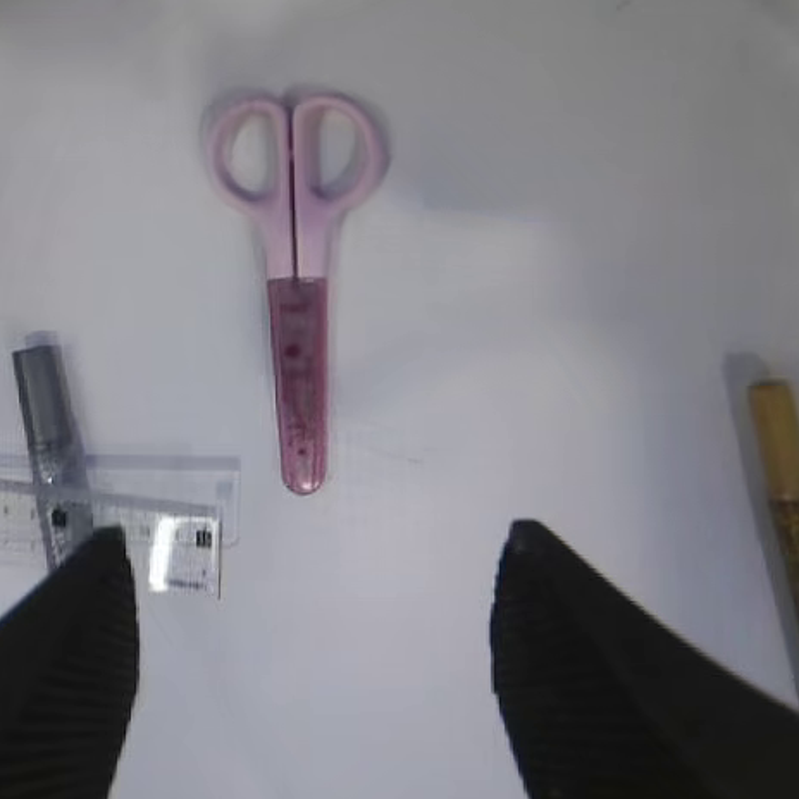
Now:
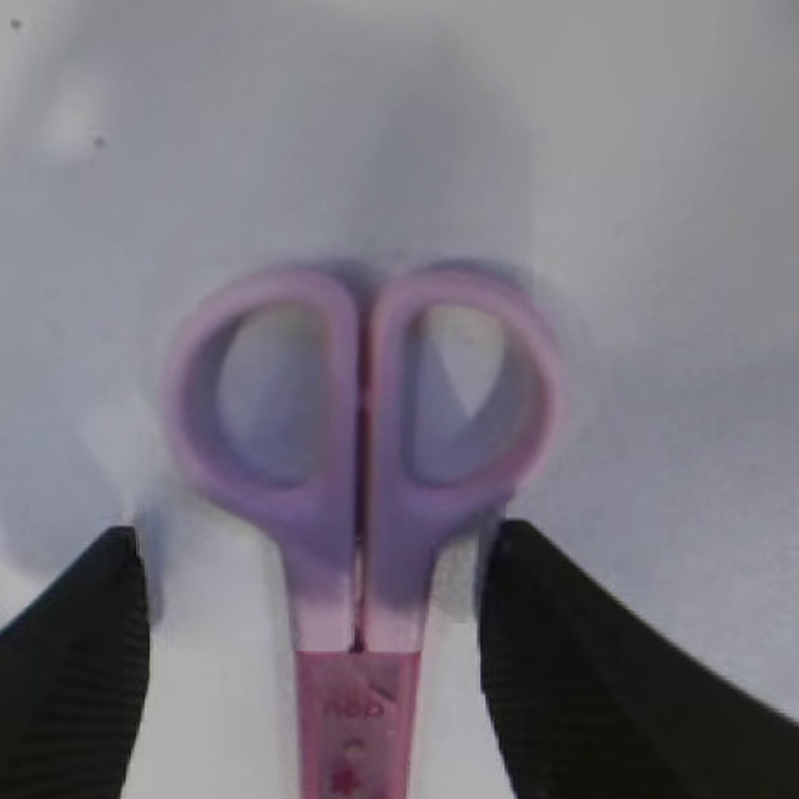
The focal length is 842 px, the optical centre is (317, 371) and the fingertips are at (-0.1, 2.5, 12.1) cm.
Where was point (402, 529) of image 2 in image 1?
[313, 213]
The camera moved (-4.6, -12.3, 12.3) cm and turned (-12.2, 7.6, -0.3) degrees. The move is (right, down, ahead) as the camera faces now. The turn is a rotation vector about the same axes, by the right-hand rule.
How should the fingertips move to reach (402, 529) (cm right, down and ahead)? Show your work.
Match in image 1: (313, 213)
Lens distortion: small
Without the rotation = (313, 213) rotated by (12.2, -7.6, 0.3) degrees = (197, 13)
Parallax in y = 13 - 529 = -516 px
Pixels from centre = 13 - 371 = -358 px
Depth = (focal length * move down - pixels from centre * move ahead) / parallax = (842 * (-12.3) - (-358) * 12.3) / (-516) = (-10356.6 - (-4403.4)) / (-516) = -5953.2 / (-516) = 11.5 cm
Right of the camera = (x - centre x) * depth / focal length = (402 - 317) * 11.5 / 842 = 1.2 cm
Down from the camera = (y - centre y) * depth / focal length = (529 - 371) * 11.5 / 842 = 2.2 cm
From the fingertips = (right, down, depth) - fingertips = (1.2, 2.2, 11.5) - (-0.1, 2.5, 12.1) = (1.3, -0.3, -0.6) cm
Would the fingertips close on that exact spot? yes
